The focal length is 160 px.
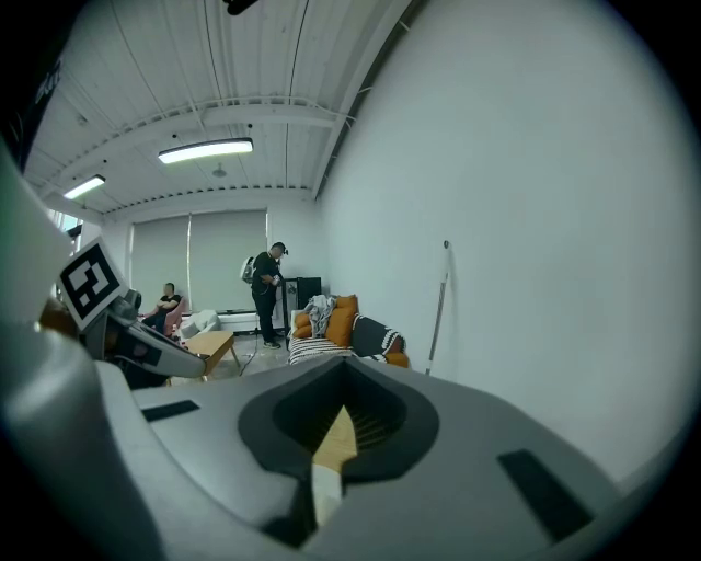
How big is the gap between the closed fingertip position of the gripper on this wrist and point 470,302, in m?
0.648

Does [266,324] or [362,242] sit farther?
[266,324]

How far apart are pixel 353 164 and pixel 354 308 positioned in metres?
1.459

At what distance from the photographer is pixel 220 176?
5.685 feet

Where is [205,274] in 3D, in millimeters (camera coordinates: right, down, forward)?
(-2953, -59, 2798)

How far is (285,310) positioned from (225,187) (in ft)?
8.884

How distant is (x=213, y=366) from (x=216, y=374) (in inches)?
28.34

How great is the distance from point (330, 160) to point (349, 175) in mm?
952

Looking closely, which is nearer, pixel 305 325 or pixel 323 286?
pixel 305 325

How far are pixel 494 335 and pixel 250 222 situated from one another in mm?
3820

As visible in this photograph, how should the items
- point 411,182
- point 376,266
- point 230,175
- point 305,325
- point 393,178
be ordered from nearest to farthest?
point 411,182, point 393,178, point 376,266, point 305,325, point 230,175

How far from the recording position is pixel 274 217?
2958 millimetres

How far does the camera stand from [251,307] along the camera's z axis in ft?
10.249

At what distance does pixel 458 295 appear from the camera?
1.961 feet

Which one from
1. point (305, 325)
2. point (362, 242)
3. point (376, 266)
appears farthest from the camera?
point (305, 325)

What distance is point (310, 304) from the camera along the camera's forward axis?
181.7 centimetres

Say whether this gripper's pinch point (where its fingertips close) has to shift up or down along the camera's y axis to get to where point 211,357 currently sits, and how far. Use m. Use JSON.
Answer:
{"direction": "down", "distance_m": 0.634}

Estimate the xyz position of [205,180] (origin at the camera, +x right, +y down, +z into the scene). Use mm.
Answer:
(-2570, -1747, 2163)

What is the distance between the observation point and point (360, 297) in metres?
1.558

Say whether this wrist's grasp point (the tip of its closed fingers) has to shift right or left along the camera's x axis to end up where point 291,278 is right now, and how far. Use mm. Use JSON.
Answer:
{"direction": "left", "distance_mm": 819}

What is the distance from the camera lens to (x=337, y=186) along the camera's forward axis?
2.039 meters

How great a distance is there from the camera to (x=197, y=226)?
2.673 meters

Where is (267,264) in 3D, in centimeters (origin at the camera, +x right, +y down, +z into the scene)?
(-123.2, -19.4, 238.3)

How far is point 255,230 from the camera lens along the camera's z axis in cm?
305.0

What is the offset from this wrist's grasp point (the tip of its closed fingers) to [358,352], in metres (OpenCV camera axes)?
(0.089, 0.549, 1.153)

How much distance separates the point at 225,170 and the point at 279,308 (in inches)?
103.08

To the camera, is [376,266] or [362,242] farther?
[362,242]
